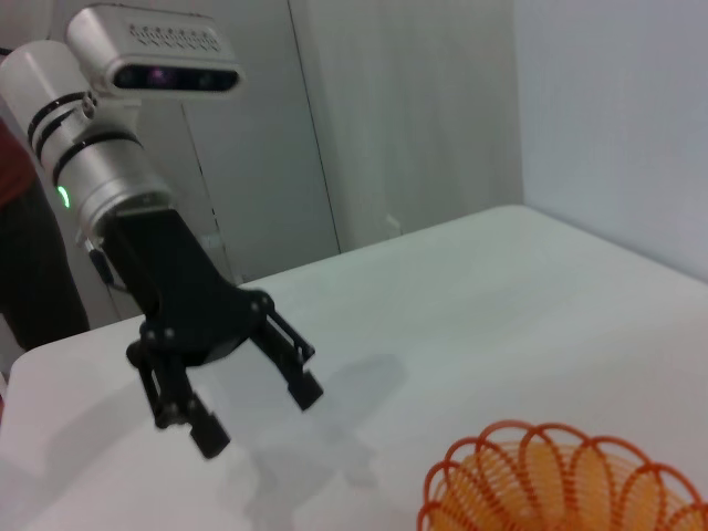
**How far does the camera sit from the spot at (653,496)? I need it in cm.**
Around 34 centimetres.

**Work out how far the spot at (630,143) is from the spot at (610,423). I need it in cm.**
Around 30 centimetres.

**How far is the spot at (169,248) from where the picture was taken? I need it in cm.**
Around 39 centimetres.

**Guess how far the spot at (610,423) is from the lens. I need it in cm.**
Around 46 centimetres.

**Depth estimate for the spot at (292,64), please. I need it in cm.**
Around 188 centimetres.

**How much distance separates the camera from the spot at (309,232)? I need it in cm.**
Around 210 centimetres.

